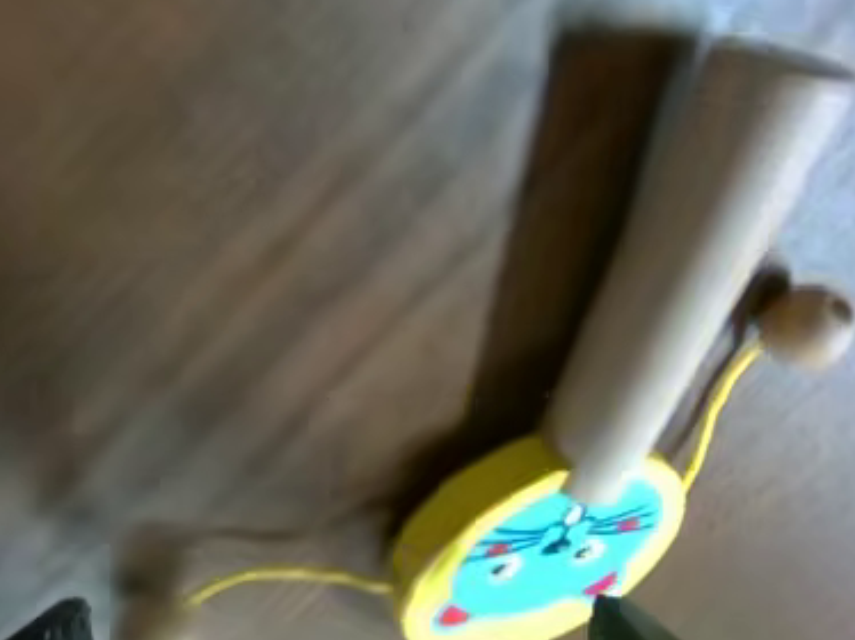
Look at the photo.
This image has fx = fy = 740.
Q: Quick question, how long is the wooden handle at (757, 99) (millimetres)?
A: Measured along its longest side, the wooden handle at (757, 99) is about 54 millimetres.
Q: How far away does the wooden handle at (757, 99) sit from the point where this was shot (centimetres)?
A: The wooden handle at (757, 99) appears at a camera distance of 7.4 centimetres.
